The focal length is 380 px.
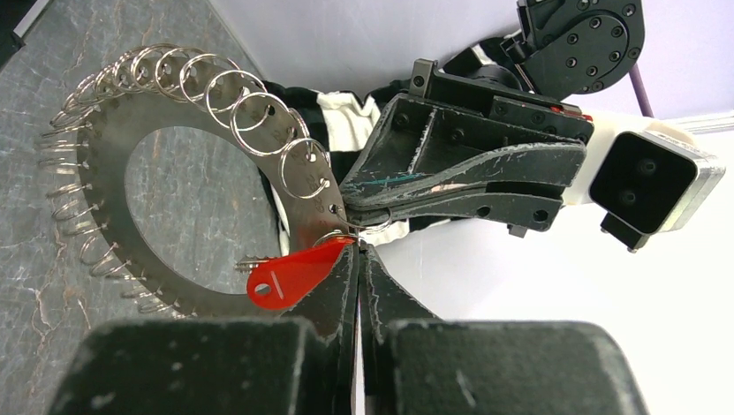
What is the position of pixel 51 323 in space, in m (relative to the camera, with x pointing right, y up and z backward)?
(-0.296, -0.109, -0.352)

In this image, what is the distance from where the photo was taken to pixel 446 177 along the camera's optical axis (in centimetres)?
16.7

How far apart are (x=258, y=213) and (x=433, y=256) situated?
431 millimetres

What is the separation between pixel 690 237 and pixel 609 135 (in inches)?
31.95

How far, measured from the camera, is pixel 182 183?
52.1 centimetres

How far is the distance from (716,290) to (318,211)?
3.087 ft

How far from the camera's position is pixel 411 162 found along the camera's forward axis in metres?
0.178

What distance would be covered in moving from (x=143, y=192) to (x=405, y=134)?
1.285 ft

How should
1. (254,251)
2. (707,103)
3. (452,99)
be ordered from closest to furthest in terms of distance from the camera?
(452,99) → (254,251) → (707,103)

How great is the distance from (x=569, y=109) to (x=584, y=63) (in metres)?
0.066

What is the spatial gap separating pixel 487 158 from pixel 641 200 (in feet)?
0.279

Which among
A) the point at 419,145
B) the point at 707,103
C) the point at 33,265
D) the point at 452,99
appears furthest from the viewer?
the point at 707,103

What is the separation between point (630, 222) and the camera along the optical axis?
0.196 m

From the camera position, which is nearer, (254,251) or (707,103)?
(254,251)

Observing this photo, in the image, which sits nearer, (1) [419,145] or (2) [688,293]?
(1) [419,145]

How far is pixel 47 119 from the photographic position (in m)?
0.364

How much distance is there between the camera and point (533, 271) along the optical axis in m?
0.840

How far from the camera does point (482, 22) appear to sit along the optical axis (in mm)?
704

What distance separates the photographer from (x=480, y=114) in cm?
19.8

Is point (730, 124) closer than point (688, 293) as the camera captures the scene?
No

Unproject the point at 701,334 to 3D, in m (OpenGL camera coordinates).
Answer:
(0.635, -0.240, -0.724)

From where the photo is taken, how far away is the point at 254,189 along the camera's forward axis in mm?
688

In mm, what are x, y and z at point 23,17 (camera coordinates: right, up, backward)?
(-319, 177, -350)
